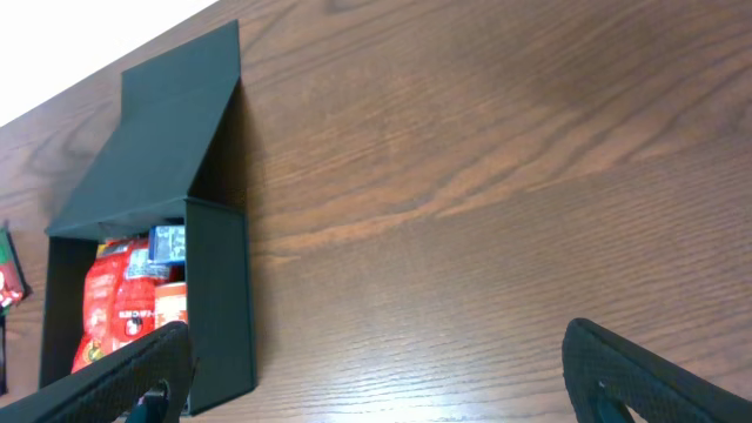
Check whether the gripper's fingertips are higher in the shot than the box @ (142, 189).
no
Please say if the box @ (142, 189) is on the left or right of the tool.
left
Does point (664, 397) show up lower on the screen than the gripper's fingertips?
yes
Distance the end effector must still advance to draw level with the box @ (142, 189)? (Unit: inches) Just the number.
11
